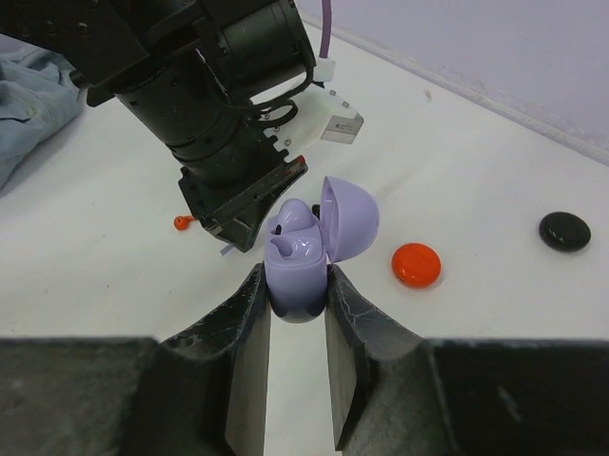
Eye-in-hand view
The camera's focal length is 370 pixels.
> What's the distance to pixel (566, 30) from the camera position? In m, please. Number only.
0.436
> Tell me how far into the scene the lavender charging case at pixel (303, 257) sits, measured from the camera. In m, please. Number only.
0.116
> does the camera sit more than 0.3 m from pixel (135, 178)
Yep
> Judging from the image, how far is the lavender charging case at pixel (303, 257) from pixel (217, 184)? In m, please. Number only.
0.187
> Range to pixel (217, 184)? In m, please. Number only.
0.286
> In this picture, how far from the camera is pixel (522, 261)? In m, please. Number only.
0.393
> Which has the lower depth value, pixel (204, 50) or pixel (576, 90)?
pixel (204, 50)
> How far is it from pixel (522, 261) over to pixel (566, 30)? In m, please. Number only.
0.285
